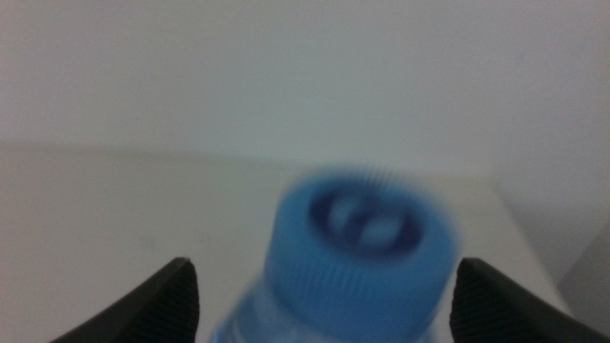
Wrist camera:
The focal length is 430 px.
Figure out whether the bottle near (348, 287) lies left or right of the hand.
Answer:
Should be right.
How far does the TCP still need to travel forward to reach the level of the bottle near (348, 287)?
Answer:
The bottle near (348, 287) is 11.8 centimetres ahead.
